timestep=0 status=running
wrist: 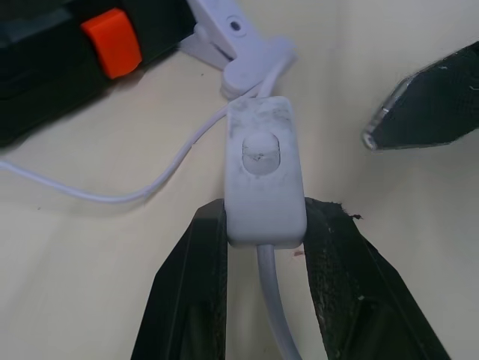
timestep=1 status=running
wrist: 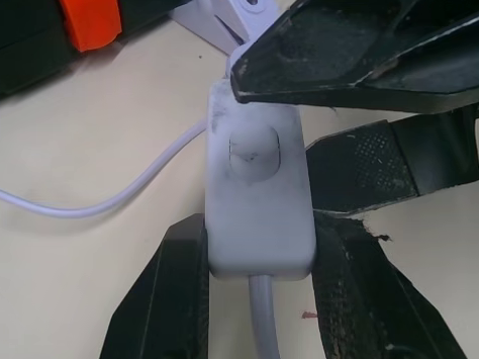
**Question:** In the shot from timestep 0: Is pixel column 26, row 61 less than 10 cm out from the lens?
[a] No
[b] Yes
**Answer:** a

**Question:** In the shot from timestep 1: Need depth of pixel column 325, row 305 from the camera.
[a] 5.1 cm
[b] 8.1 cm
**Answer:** b

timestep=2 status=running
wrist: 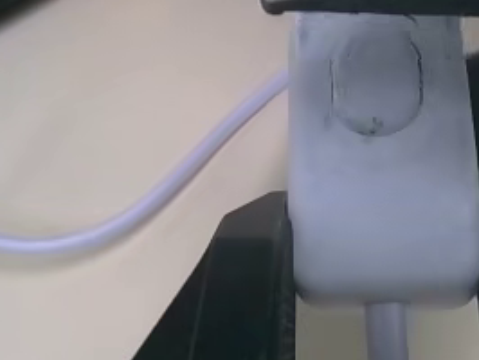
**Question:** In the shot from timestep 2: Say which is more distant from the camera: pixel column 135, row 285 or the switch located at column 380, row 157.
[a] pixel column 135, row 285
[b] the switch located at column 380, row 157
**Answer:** a

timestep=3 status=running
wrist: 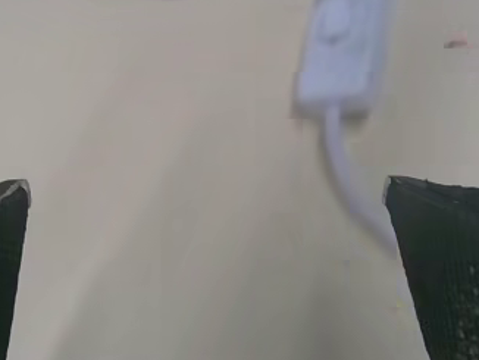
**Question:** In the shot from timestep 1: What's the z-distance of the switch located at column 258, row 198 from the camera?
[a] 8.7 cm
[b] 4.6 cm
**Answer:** a

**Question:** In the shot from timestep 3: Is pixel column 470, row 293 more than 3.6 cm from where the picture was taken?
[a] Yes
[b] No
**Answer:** a

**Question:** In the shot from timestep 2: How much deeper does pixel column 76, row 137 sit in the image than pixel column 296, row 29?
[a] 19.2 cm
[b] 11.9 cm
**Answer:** b

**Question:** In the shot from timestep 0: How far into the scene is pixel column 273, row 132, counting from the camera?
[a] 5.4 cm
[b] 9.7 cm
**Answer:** b

